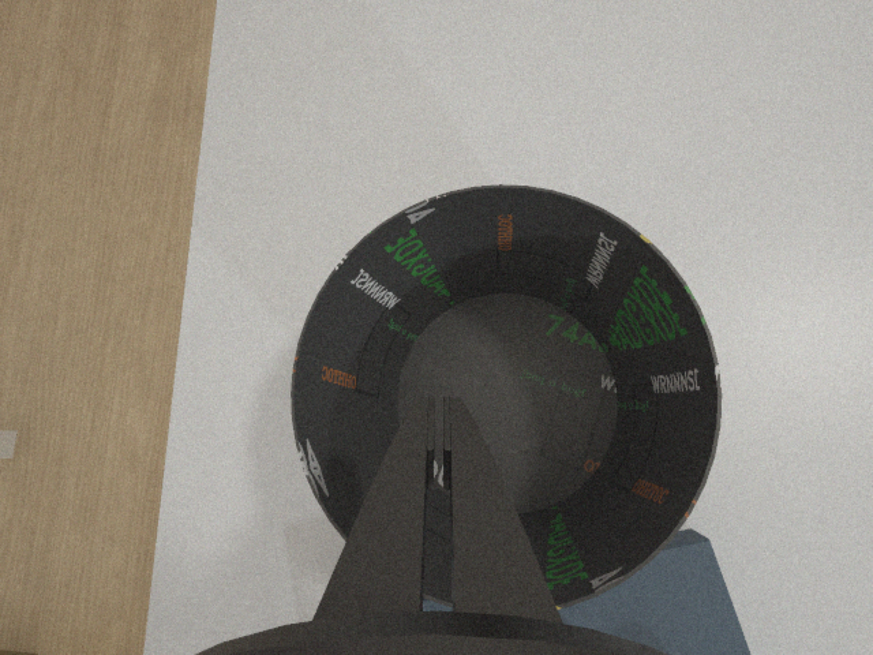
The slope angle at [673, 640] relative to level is 0°.
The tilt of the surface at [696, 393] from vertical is 5°.
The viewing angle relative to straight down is 16°.
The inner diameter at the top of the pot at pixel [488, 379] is 13 centimetres.
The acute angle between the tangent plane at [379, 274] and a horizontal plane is 83°.
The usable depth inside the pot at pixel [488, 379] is 8 centimetres.
